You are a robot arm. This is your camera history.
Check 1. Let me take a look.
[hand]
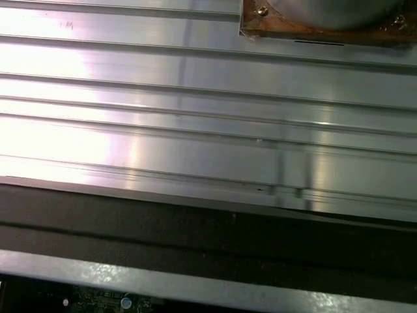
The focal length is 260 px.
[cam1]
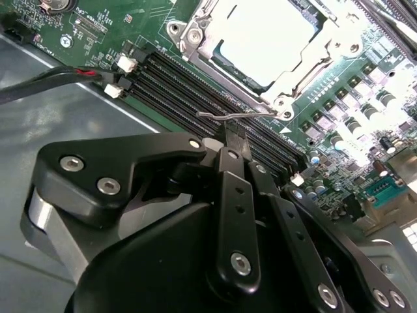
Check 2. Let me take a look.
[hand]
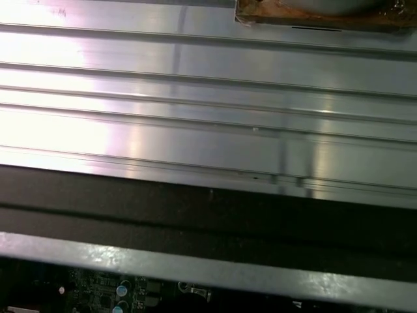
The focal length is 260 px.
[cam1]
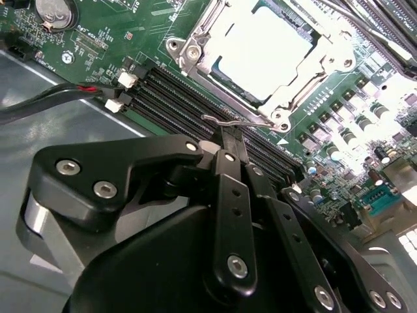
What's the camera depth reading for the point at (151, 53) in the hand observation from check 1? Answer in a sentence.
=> The distance from the camera to the point at (151, 53) in the hand observation from check 1 is 229 millimeters.
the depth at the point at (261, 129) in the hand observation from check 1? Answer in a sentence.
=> Measured from the camera, the point at (261, 129) in the hand observation from check 1 is 222 millimeters away.
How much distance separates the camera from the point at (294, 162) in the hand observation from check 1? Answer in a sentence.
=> In camera coordinates, the point at (294, 162) in the hand observation from check 1 has a depth of 221 millimeters.
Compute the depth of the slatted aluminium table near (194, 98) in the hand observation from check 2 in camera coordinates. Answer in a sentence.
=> Relative to the camera, the slatted aluminium table near (194, 98) in the hand observation from check 2 sits at a depth of 219 millimeters.
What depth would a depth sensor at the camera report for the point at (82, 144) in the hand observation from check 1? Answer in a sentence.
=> Looking through the camera, the point at (82, 144) in the hand observation from check 1 is about 229 millimeters away.
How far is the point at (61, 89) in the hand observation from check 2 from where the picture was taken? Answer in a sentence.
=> Along the camera's viewing axis, the point at (61, 89) in the hand observation from check 2 is 227 millimeters out.
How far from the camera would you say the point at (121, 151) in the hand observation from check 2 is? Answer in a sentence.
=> Measured from the camera, the point at (121, 151) in the hand observation from check 2 is 224 millimeters away.
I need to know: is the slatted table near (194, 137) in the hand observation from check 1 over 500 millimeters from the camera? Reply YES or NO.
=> NO.
